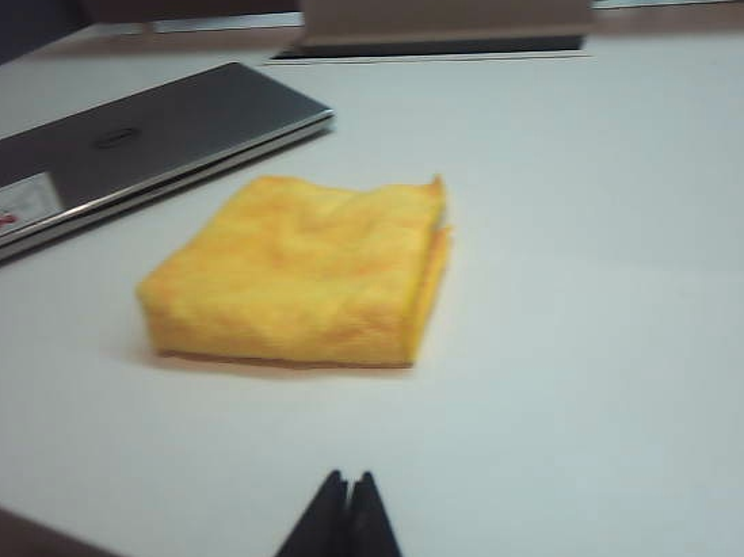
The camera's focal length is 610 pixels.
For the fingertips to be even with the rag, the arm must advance 23 cm.
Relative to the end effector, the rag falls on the left.
